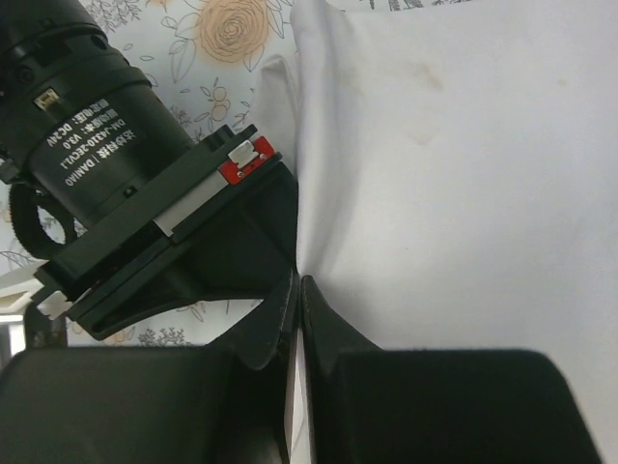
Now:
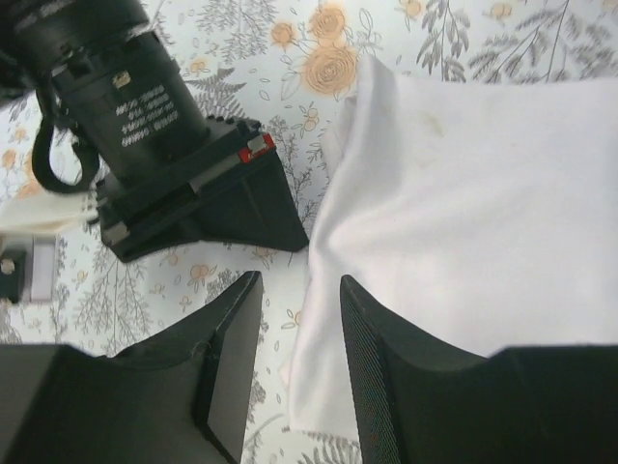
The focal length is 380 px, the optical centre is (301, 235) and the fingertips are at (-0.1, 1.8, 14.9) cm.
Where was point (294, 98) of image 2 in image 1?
[191, 76]
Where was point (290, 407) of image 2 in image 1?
out of view
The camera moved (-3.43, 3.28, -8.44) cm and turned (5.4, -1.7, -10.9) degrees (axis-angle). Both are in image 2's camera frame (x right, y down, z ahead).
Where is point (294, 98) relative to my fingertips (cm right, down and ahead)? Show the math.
Same point in image 1: (191, 76)
Lens distortion: small
Without the rotation = (191, 76) rotated by (-5.4, 1.7, 10.9) degrees = (234, 101)
Parallax in x = 234 - 294 = -60 px
Pixels from centre = 234 - 301 = -67 px
Depth = (focal length * move right - pixels from centre * move ahead) / parallax = (380 * (-3.43) - (-67) * (-8.44)) / (-60) = (-1303.4 - 565.48) / (-60) = -1868.88 / (-60) = 31.1 cm
Right of the camera = (x - centre x) * depth / focal length = (294 - 301) * 31.1 / 380 = -0.6 cm
Down from the camera = (y - centre y) * depth / focal length = (98 - 235) * 31.1 / 380 = -11.2 cm
Offset = (right, down, depth) - fingertips = (-0.6, -11.2, 31.1) - (-0.1, 1.8, 14.9) = (-0.5, -13.0, 16.2) cm
Between the fingers? no
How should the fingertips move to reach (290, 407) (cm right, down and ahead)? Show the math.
Same point in image 1: out of view, so can't triangulate
Depth: about 26.5 cm
Right of the camera = (x - centre x) * depth / focal length = (290 - 301) * 26.5 / 380 = -0.8 cm
Down from the camera = (y - centre y) * depth / focal length = (407 - 235) * 26.5 / 380 = 12.0 cm
Offset = (right, down, depth) - fingertips = (-0.8, 12.0, 26.5) - (-0.1, 1.8, 14.9) = (-0.7, 10.2, 11.6) cm
Between the fingers? no
